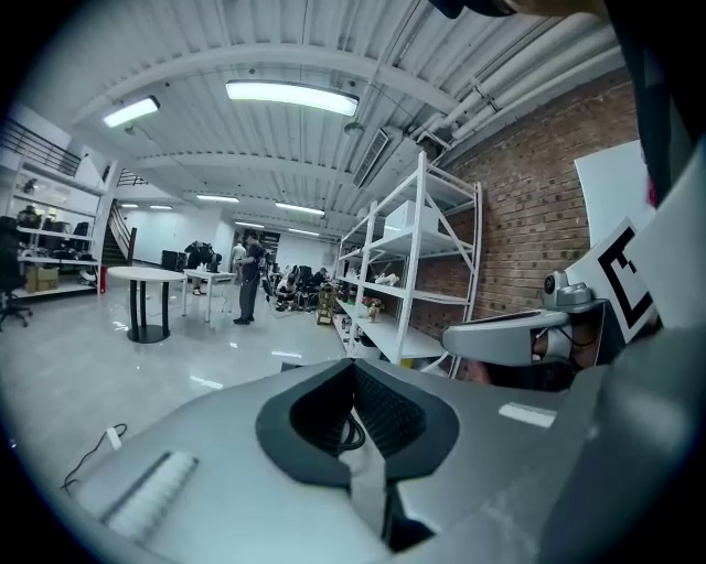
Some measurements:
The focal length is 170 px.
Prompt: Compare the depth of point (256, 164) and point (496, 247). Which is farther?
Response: point (256, 164)

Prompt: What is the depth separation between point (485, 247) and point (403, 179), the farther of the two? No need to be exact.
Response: 103 cm

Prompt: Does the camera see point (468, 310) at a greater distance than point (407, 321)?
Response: yes

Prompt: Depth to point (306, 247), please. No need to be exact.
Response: 525 cm

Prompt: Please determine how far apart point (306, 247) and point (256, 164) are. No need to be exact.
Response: 311 cm

